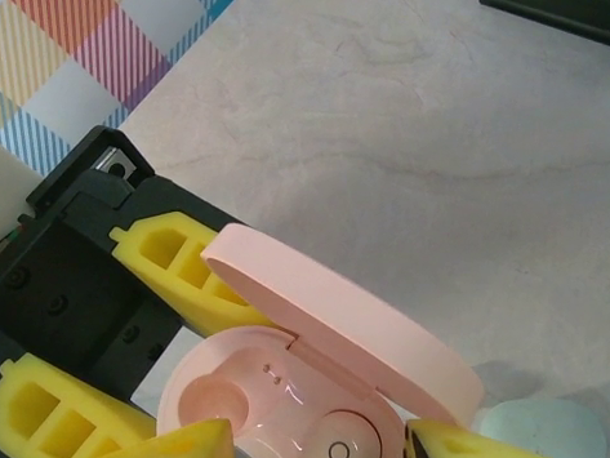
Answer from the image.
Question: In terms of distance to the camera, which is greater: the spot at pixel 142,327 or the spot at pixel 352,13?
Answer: The spot at pixel 352,13

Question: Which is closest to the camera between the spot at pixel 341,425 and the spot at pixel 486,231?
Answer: The spot at pixel 341,425

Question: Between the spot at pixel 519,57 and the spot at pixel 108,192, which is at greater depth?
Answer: The spot at pixel 519,57

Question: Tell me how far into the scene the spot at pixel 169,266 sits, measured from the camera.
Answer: 12.7 cm

